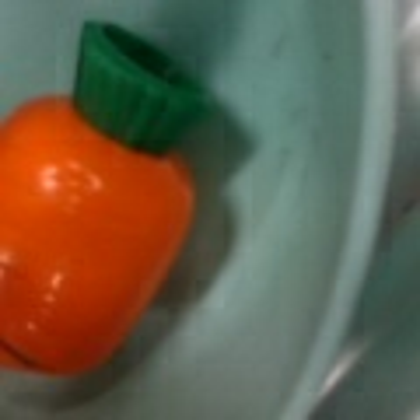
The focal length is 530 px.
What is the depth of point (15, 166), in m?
0.074
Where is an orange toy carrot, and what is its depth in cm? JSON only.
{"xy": [96, 211], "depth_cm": 7.4}
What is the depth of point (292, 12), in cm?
8.2
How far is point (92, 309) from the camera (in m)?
0.078
